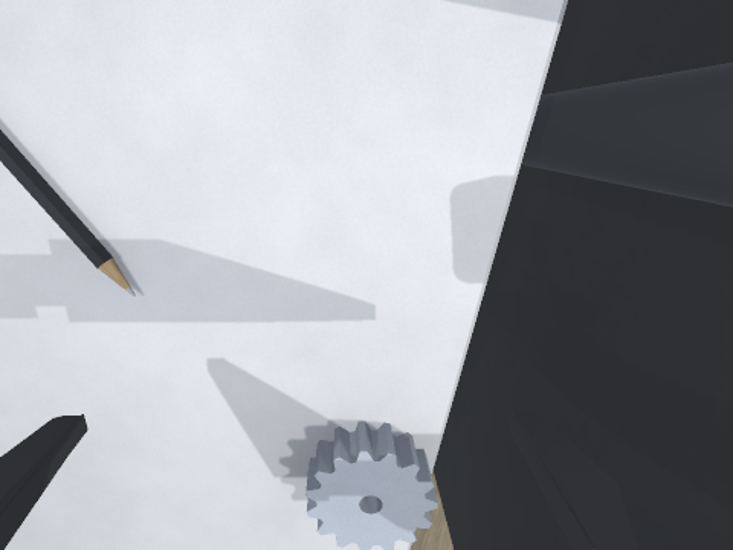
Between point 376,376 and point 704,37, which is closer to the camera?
point 376,376

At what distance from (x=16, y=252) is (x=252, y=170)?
9.3 cm

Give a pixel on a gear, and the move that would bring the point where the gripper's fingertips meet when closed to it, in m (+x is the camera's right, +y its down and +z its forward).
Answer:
(370, 475), offset (0.019, 0.038, 0.053)

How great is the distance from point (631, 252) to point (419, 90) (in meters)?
0.58

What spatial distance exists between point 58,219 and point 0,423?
102mm

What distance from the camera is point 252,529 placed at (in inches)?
7.45

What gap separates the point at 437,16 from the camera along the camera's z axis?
128mm

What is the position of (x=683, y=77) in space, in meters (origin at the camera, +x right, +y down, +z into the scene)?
(0.217, -0.137, 0.323)

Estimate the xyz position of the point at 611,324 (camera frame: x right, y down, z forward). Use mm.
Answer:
(329, 68, 623)

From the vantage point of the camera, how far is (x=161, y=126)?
0.435ft

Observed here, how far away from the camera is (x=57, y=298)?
0.490 feet

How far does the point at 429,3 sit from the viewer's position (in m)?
0.13

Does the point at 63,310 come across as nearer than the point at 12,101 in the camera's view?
No

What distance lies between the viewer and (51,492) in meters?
0.18

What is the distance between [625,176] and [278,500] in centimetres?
35.8

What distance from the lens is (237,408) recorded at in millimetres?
168

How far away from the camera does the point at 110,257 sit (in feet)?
0.46

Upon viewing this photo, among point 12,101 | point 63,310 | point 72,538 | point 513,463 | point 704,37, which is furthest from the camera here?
point 513,463
